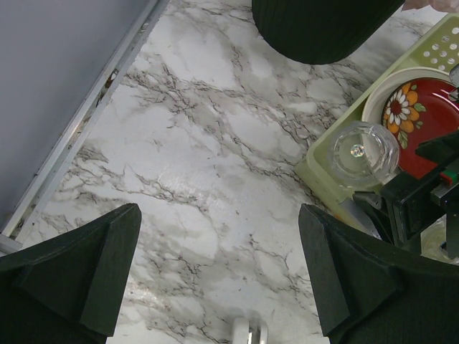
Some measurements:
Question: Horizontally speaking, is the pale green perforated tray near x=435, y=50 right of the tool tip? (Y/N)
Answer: Y

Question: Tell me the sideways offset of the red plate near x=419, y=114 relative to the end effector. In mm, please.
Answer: 272 right

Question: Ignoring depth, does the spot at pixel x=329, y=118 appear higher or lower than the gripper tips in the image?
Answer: higher

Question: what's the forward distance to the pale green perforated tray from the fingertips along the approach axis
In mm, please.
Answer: 309

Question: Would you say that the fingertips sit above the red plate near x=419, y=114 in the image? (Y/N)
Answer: N

